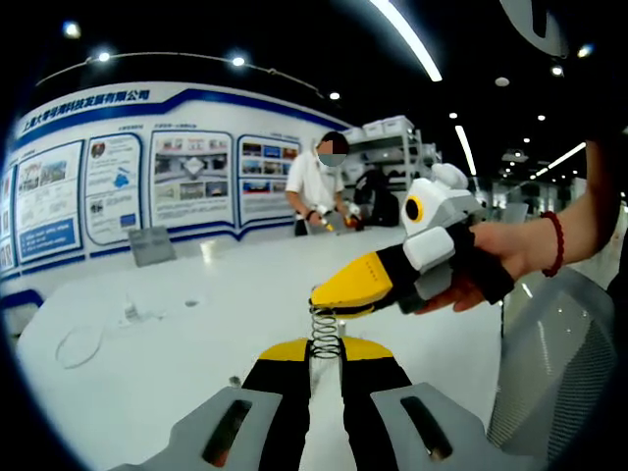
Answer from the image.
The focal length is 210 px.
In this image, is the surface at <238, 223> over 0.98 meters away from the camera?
Yep
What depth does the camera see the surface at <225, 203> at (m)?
Approximately 2.14 meters
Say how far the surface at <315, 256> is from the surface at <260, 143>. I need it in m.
Approximately 2.06 meters
